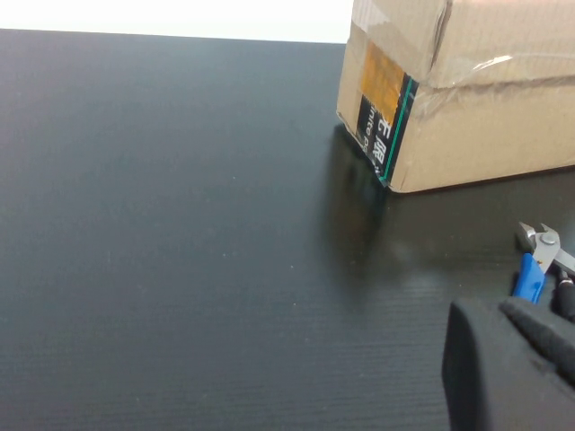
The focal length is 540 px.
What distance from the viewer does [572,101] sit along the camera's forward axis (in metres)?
0.358

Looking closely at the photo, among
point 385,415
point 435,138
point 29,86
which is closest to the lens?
point 385,415

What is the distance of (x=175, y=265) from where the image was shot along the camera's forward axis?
0.322 metres

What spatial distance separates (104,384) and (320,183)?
20.1 centimetres

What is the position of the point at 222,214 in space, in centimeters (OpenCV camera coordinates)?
(-4.1, -0.6, 36.0)

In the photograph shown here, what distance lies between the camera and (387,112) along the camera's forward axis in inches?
14.42

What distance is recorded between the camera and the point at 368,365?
0.275m

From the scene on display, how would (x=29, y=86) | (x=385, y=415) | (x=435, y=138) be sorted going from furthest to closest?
(x=29, y=86) → (x=435, y=138) → (x=385, y=415)

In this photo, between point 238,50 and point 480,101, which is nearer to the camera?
point 480,101

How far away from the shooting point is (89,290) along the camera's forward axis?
0.305 metres

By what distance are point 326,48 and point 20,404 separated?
44.9 centimetres

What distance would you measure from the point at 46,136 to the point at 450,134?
0.300 metres

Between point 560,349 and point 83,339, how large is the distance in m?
0.244

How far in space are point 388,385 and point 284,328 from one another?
0.200 ft

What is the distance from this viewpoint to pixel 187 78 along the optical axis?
0.511m

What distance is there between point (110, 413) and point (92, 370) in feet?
0.087

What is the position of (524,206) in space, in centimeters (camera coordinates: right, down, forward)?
(16.5, -1.1, 37.6)

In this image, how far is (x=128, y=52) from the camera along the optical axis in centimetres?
54.9

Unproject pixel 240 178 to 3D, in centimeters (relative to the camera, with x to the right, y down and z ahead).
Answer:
(-3.2, -3.2, 39.2)

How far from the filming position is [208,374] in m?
0.268

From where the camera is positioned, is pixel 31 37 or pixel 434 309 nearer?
pixel 434 309

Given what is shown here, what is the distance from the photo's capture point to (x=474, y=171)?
38.3 cm
